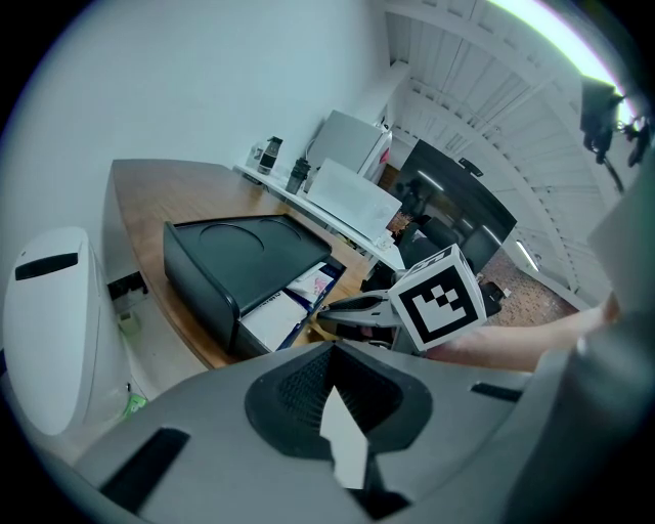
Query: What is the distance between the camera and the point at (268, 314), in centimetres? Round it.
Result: 16 cm.
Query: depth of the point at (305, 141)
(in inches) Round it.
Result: 45 in.
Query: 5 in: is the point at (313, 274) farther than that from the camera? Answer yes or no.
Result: Yes.
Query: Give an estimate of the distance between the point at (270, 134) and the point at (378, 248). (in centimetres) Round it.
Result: 104 cm.
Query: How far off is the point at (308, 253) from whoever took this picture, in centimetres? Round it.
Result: 26 cm.
